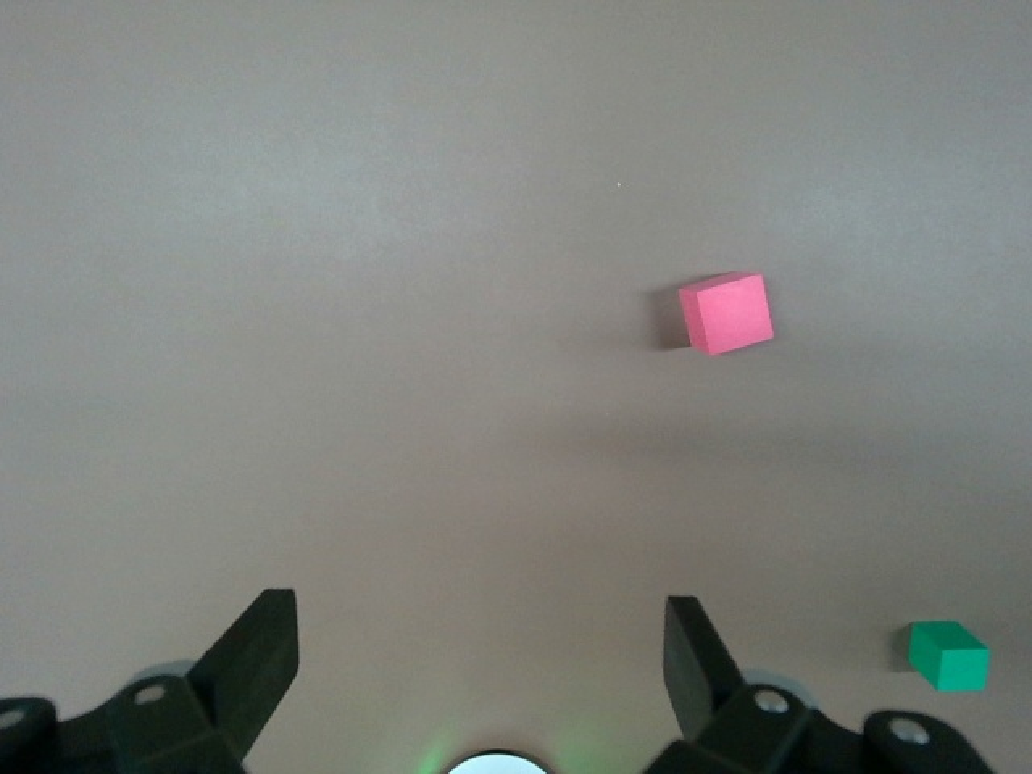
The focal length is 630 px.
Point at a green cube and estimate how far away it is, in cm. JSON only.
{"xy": [947, 653], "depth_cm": 64.2}
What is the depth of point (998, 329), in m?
0.617
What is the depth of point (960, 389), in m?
0.630
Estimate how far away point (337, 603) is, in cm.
67.8
